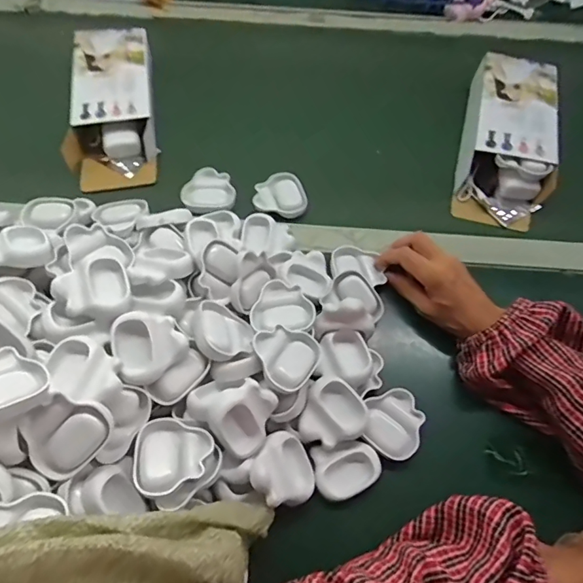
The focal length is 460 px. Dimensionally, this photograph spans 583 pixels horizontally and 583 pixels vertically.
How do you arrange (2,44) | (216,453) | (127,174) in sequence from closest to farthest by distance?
(216,453) < (127,174) < (2,44)

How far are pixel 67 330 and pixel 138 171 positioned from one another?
27.7cm

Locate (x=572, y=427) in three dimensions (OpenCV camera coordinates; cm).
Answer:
(24.2, 11.8, 39.6)

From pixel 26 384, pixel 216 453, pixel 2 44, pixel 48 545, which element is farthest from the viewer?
pixel 2 44

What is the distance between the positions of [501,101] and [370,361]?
0.384 m

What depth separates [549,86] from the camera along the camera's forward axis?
58.4 centimetres

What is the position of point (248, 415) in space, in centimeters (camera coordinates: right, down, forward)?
(-3.8, 10.8, 39.6)

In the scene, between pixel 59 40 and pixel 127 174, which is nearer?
pixel 127 174

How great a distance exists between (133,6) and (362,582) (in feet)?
2.862

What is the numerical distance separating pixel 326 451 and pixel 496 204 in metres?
0.364

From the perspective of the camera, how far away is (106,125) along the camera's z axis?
0.589m

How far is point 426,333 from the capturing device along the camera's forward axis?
495mm

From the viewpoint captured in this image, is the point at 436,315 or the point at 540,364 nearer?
the point at 540,364

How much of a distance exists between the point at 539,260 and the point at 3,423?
20.86 inches

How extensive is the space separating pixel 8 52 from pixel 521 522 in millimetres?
968

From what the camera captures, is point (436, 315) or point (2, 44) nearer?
point (436, 315)

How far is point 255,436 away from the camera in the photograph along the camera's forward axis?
40.0 centimetres

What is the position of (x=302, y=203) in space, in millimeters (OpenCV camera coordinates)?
(14, -109, 568)

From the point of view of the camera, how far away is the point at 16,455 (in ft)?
1.101

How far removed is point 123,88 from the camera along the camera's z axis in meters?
0.598

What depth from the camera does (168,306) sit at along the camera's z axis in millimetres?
424

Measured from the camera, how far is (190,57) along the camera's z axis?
685 mm

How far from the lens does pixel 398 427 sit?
436mm
